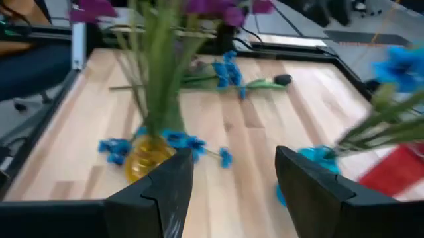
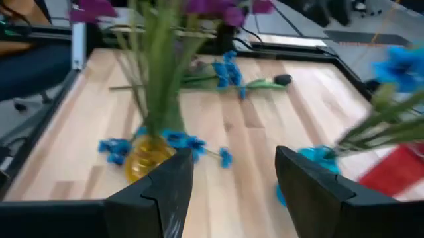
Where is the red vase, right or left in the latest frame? right
